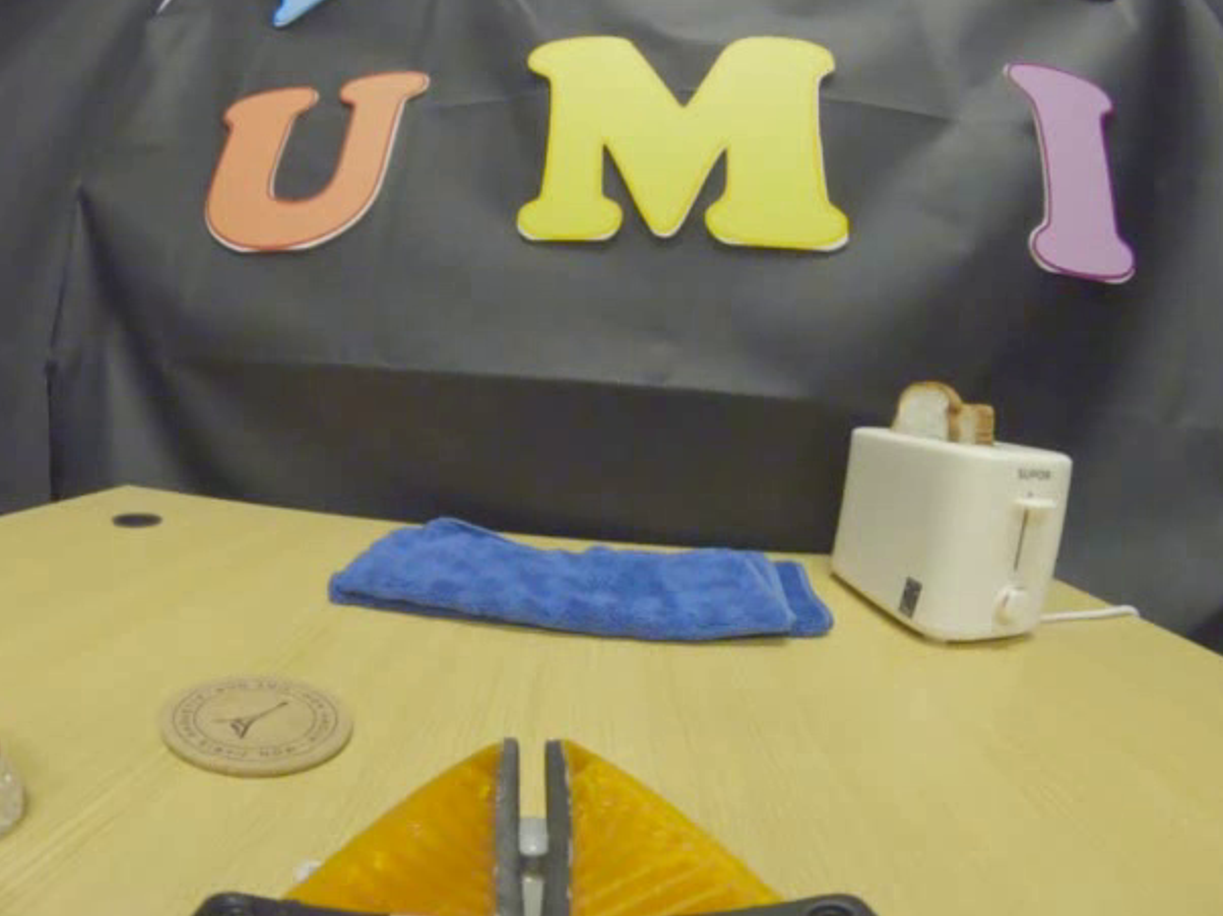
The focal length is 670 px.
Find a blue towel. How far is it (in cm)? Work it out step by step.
Position in the image: (449, 569)
Edge pixels: (357, 558), (827, 609)
Size in pixels = √((827 − 357)² + (609 − 558)²) = 473 px
Physical size ≈ 37.6 cm
Distance = focal length × physical size / size in pixels = 670 × 37.6 / 473 = 53.3 cm
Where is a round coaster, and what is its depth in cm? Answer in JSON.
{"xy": [252, 726], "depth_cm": 28.3}
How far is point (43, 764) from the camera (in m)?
0.217
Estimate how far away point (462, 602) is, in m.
0.478
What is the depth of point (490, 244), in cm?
73.9
